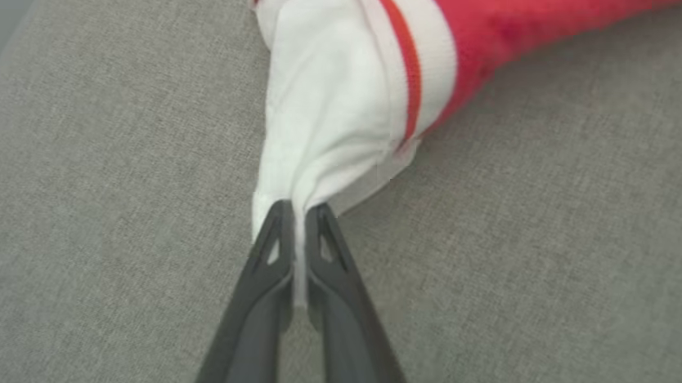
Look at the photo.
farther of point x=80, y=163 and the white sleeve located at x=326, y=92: Point x=80, y=163
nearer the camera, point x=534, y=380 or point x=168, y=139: Point x=534, y=380
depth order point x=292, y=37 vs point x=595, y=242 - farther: Point x=595, y=242
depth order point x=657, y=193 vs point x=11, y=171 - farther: Point x=11, y=171
